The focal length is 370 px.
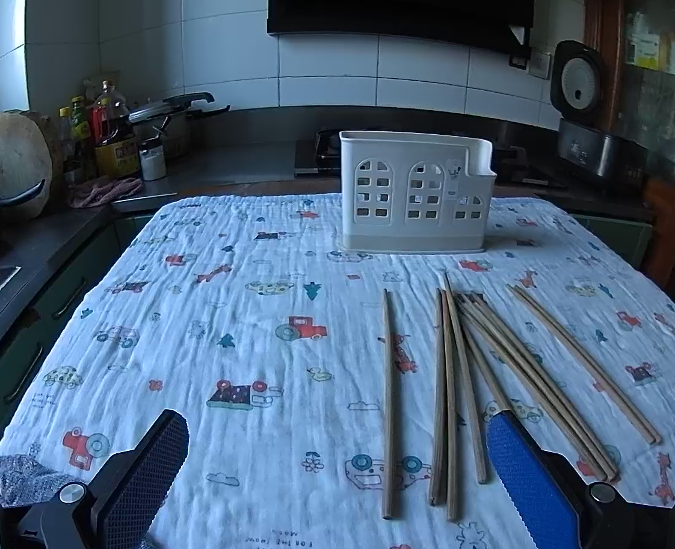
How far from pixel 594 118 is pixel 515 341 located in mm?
1288

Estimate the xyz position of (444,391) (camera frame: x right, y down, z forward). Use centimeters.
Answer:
(8.1, 8.7, 26.2)

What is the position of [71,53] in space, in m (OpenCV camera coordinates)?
(-0.822, -0.722, 0.783)

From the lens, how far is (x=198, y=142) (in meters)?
1.158

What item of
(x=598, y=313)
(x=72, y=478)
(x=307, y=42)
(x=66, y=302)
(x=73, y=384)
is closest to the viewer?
(x=72, y=478)

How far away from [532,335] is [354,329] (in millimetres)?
175

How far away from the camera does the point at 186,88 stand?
42.66 inches

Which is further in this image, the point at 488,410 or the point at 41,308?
the point at 41,308

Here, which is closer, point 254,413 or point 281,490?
point 281,490

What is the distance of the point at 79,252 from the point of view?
2.034 feet

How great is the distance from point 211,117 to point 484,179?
1.020m

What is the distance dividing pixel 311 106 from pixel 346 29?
0.958 ft

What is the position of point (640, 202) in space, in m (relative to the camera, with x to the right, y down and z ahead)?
(0.997, -0.268, 0.910)

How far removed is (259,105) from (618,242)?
1216 mm

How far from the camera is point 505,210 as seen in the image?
0.625m

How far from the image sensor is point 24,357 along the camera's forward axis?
0.421 meters

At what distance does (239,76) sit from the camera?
1.091 metres

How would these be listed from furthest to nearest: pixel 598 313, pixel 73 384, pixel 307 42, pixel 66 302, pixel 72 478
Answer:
pixel 307 42, pixel 66 302, pixel 598 313, pixel 73 384, pixel 72 478

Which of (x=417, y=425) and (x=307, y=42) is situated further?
(x=307, y=42)

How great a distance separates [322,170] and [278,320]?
0.582 metres

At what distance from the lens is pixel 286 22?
3.148ft

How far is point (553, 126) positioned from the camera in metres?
1.234

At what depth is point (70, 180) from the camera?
73.7 cm
